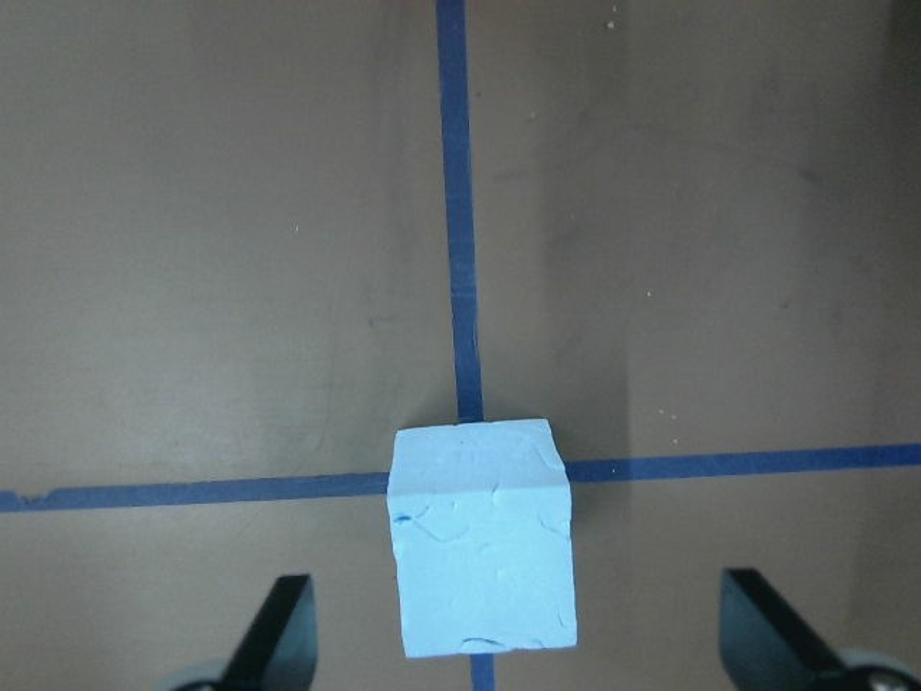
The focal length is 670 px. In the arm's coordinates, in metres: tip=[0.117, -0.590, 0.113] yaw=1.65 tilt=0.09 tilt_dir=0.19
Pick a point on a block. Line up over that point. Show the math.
Block: pixel (478, 493)
Going straight down, the gripper lands at: (498, 487)
Offset right in the image ≈ -0.007 m
Offset up in the image ≈ 0.000 m
Image right, in the arm's axes = (cos(yaw), sin(yaw)) = (cos(1.65), sin(1.65)) = (-0.079, 0.997)
Image up, in the arm's axes = (-sin(yaw), cos(yaw)) = (-0.997, -0.079)
Move = offset right * image right + offset up * image up = -0.007 * (-0.079, 0.997) + 0.000 * (-0.997, -0.079) = (0.001, -0.007) m
Target = tip + move = (0.117, -0.590) + (0.001, -0.007) = (0.118, -0.597) m
Length of the move = sqrt(0.001^2 + (-0.007)^2) = 0.007 m
Lined up already (within 0.02 m)? 0.007 < 0.02, so yes
